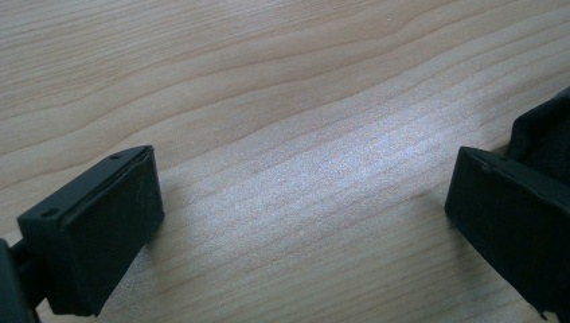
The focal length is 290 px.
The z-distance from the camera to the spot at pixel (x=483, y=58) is 12.3 centimeters.
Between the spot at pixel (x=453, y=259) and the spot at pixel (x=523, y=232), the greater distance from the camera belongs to the spot at pixel (x=453, y=259).
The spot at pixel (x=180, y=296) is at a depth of 8.7 centimeters.
